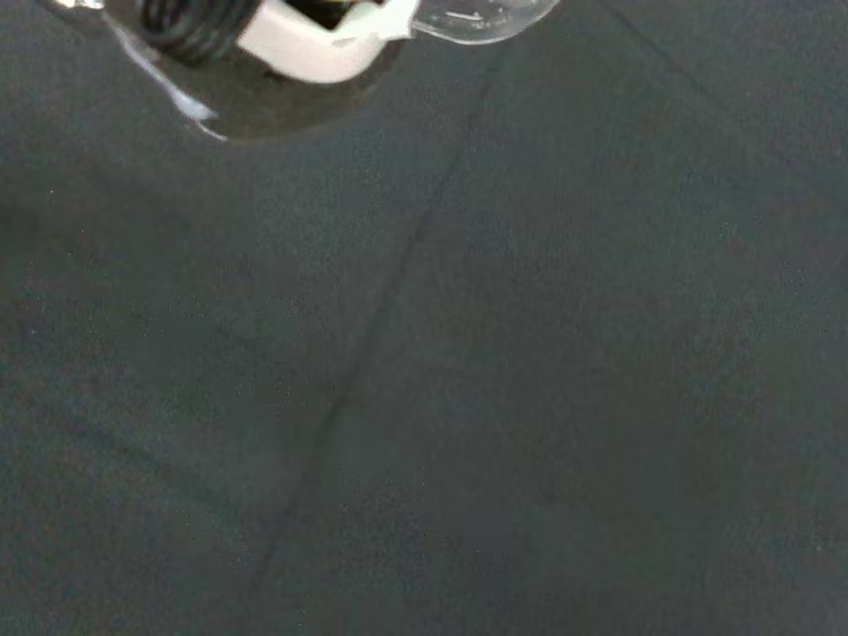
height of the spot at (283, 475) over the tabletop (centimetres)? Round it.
It's 0 cm up.
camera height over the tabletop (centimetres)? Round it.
The camera is at 32 cm.
